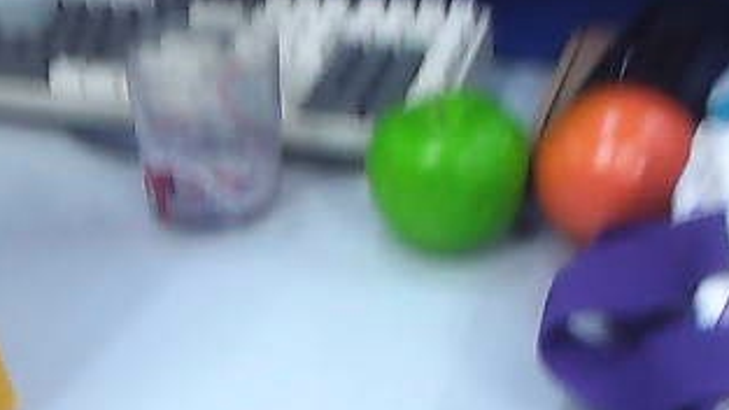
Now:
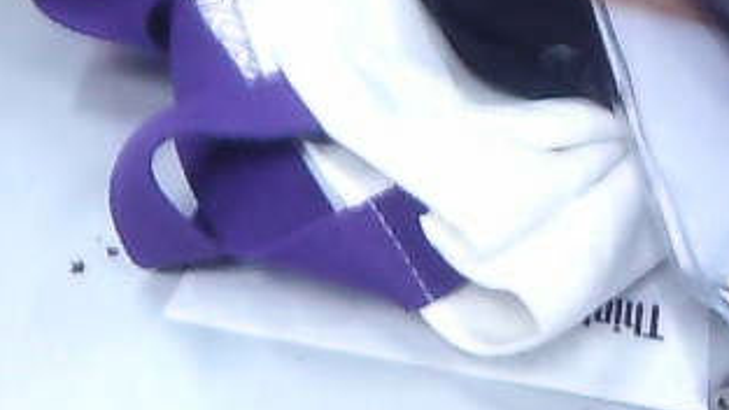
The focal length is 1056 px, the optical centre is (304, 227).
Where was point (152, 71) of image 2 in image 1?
out of view
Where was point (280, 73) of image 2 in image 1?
out of view
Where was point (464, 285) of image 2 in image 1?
out of view
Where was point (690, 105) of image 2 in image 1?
out of view
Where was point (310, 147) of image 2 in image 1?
out of view
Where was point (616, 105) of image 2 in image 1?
out of view
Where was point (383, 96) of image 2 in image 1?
out of view
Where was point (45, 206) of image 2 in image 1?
out of view
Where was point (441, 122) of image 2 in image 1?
out of view
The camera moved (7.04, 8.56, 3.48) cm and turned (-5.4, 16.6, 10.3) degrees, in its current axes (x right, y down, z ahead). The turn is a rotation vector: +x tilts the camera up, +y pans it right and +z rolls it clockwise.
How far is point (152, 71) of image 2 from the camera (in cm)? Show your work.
Match in image 1: out of view, so can't triangulate
Depth ~ 41.2 cm
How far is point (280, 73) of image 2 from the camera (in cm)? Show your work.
Match in image 1: out of view, so can't triangulate
Depth ~ 30.8 cm
